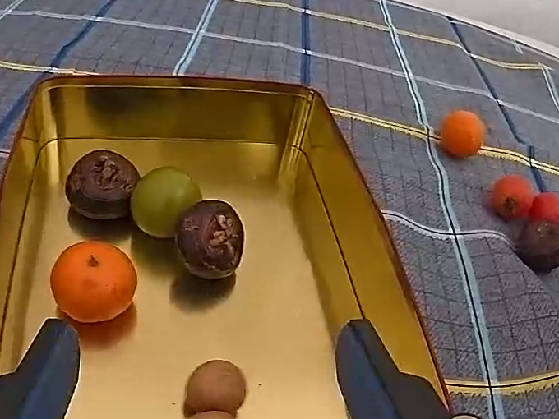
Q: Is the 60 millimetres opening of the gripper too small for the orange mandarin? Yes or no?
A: No
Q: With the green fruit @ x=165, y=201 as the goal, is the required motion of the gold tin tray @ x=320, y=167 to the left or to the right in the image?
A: Left
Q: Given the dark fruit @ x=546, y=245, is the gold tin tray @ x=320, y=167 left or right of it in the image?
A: Left
